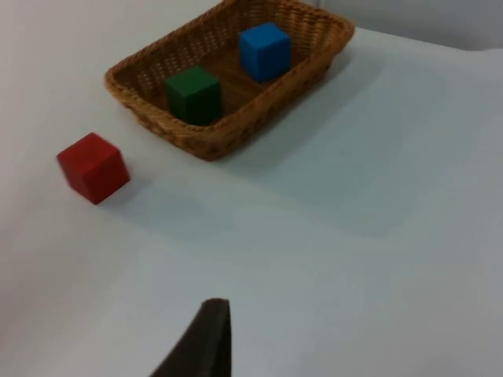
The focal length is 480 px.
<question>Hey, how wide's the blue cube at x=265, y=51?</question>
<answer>6.9 centimeters</answer>
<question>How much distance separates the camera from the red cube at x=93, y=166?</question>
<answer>50.0 centimeters</answer>
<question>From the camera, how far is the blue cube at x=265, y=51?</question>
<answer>61.1 centimeters</answer>
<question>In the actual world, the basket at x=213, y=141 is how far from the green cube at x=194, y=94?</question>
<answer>7.9 centimeters</answer>
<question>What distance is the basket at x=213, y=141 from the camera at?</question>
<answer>50.3 centimeters</answer>
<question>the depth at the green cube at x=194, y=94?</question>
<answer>54.8 centimeters</answer>
